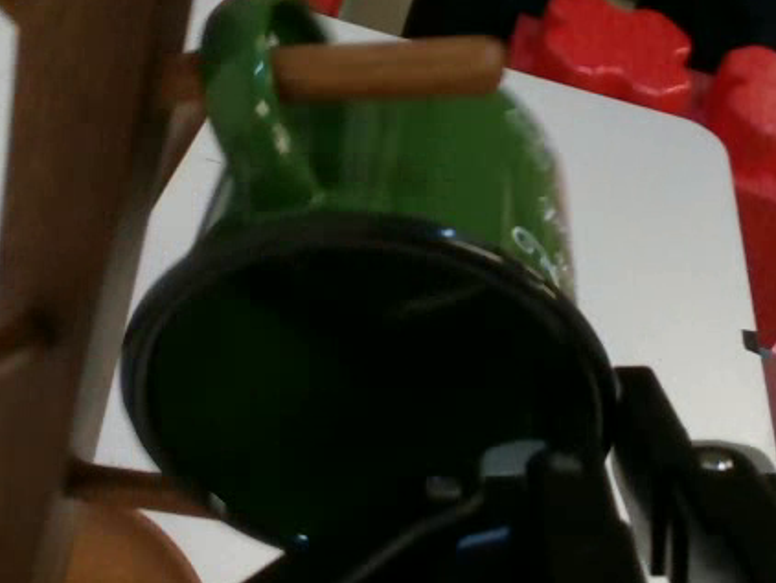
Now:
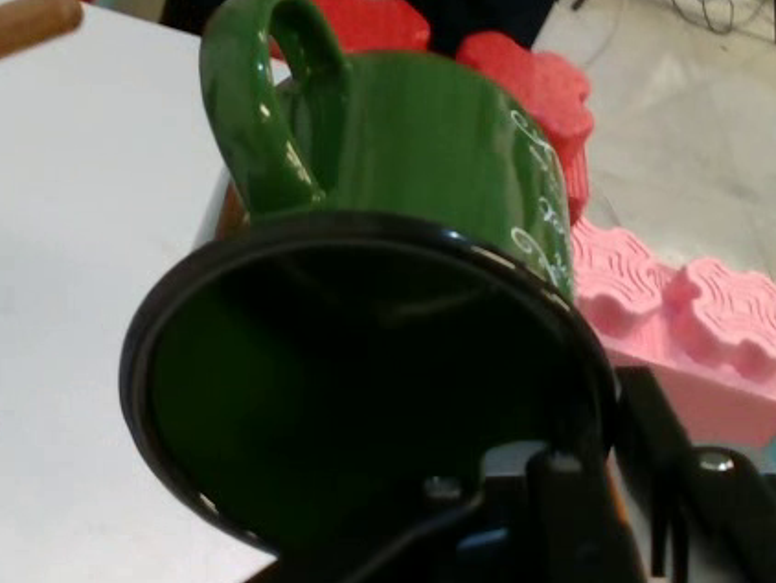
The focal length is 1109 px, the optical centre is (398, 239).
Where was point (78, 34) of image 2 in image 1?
hidden
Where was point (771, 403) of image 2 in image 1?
out of view
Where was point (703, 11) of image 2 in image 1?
out of view
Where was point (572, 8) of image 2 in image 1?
out of view
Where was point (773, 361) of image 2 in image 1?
out of view
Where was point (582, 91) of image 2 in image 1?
out of view
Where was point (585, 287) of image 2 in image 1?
out of view
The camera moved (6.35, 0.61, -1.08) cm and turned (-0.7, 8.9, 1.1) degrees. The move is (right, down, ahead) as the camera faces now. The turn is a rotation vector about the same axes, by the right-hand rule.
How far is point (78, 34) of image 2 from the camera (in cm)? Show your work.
Same point in image 1: hidden, so can't triangulate
Depth ≈ 69.6 cm
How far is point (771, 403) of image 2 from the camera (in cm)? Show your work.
Same point in image 1: out of view, so can't triangulate
Depth ≈ 110.8 cm
